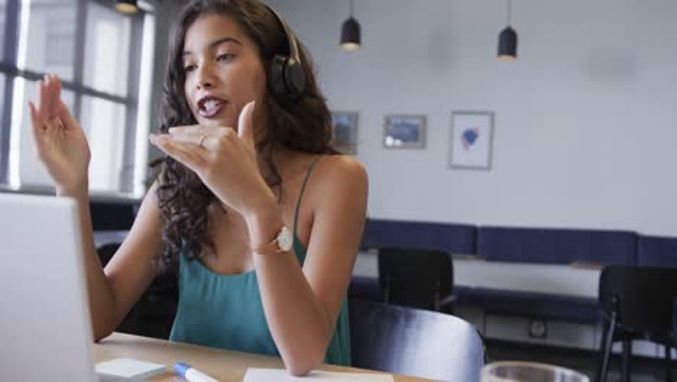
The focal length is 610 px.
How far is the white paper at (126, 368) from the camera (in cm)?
82.2
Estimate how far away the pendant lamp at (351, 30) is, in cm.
483.6
